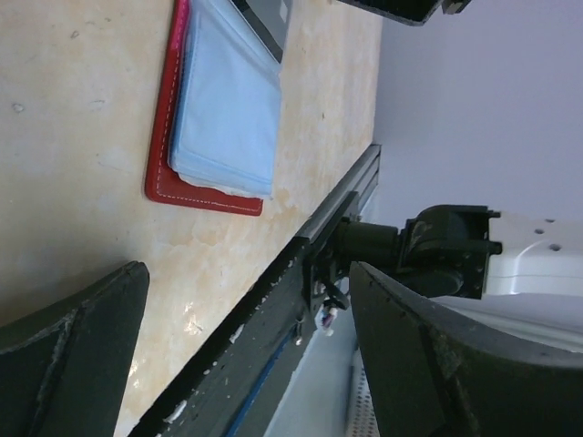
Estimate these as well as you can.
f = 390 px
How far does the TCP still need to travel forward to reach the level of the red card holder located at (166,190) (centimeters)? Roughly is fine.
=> That'd be 3 cm.
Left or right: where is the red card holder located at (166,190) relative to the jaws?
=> Going by the photo, left.
